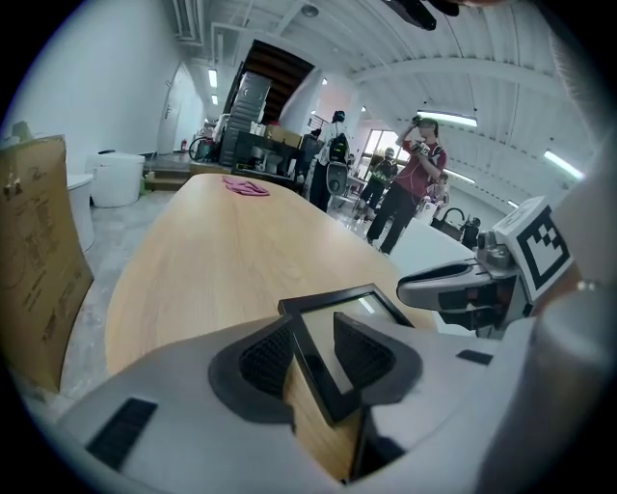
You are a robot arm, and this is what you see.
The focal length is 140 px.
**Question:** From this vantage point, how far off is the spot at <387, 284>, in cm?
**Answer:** 25.1 cm

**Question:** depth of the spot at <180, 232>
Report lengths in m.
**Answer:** 0.181 m

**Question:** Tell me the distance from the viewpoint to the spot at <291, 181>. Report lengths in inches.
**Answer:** 89.3 in

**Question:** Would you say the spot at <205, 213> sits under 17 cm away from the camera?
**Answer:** no

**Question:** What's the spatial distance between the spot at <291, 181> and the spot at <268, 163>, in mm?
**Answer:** 702 mm

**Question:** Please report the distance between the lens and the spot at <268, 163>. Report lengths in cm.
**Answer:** 246.0 cm

